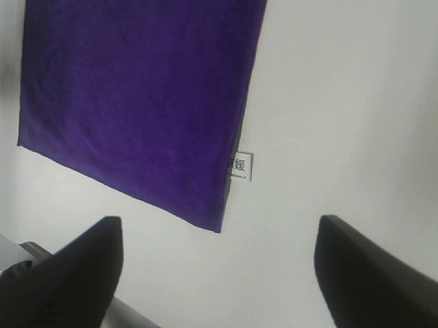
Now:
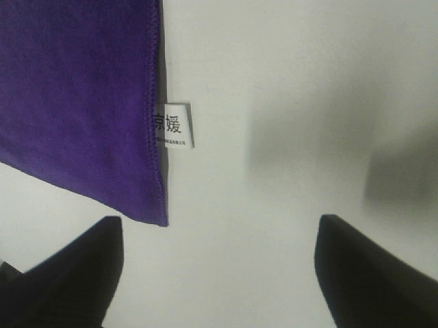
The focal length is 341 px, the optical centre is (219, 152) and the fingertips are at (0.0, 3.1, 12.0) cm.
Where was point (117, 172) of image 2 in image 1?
[190, 192]
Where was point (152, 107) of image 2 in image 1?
[229, 153]
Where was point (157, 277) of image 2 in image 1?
[202, 270]
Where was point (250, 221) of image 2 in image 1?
[280, 231]
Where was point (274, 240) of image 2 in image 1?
[295, 246]
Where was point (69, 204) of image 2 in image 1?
[142, 211]
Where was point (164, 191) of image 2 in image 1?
[223, 208]
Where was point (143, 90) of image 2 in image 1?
[225, 142]
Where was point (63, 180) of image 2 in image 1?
[142, 193]
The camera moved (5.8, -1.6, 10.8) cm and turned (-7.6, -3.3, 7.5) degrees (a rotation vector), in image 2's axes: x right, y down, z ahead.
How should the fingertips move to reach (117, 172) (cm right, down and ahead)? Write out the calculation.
Match in image 1: (190, 192)
Lens distortion: small
Without the rotation = (190, 192) rotated by (7.6, 3.3, -7.5) degrees = (212, 149)
Shift in x = 212 - 117 = 95 px
Pixels from centre = 212 - 219 = -7 px
Depth = (focal length · move right - pixels from centre · move ahead) / shift = (341 · 5.8 - (-7) · 10.8) / 95 = (1977.8 - (-75.6)) / 95 = 2053.4 / 95 = 21.6 cm
Right of the camera = (x - centre x) · depth / focal length = (117 - 219) · 21.6 / 341 = -6.5 cm
Down from the camera = (y - centre y) · depth / focal length = (172 - 152) · 21.6 / 341 = 1.3 cm
From the fingertips = (right, down, depth) - fingertips = (-6.5, 1.3, 21.6) - (0.0, 3.1, 12.0) = (-6.5, -1.8, 9.6) cm
If I closed now, would that point be between the fingertips? no
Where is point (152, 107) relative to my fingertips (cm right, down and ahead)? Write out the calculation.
Match in image 1: (229, 153)
Lens distortion: small
Without the rotation = (229, 153) rotated by (7.6, 3.3, -7.5) degrees = (246, 105)
Shift in x = 246 - 152 = 94 px
Pixels from centre = 246 - 219 = 27 px
Depth = (focal length · move right - pixels from centre · move ahead) / shift = (341 · 5.8 - 27 · 10.8) / 94 = (1977.8 - 291.6) / 94 = 1686.2 / 94 = 17.9 cm
Right of the camera = (x - centre x) · depth / focal length = (152 - 219) · 17.9 / 341 = -3.5 cm
Down from the camera = (y - centre y) · depth / focal length = (107 - 152) · 17.9 / 341 = -2.4 cm
From the fingertips = (right, down, depth) - fingertips = (-3.5, -2.4, 17.9) - (0.0, 3.1, 12.0) = (-3.5, -5.5, 5.9) cm
If I closed now, would that point be between the fingertips? no
